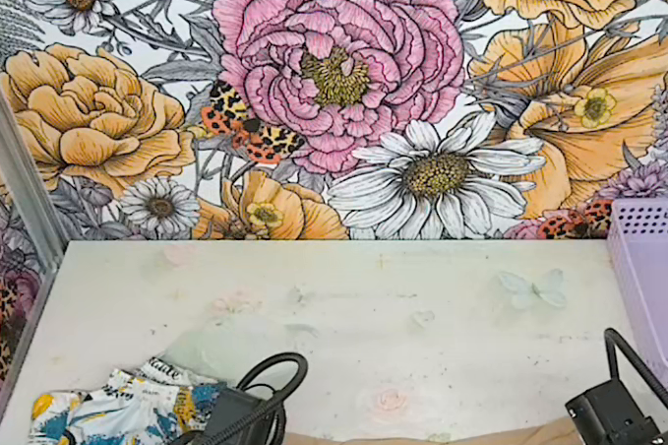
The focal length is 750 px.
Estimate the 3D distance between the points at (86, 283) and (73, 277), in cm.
4.3
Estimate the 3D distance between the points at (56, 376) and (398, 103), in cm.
63.1
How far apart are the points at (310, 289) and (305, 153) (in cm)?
21.2
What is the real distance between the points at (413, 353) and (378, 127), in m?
0.339
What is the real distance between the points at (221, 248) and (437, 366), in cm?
42.8
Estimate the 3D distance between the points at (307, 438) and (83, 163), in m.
0.557
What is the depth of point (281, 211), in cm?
123.3
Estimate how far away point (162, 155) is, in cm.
114.6
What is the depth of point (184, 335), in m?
1.126
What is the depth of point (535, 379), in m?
1.080
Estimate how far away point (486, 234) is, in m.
1.280
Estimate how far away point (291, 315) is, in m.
1.152
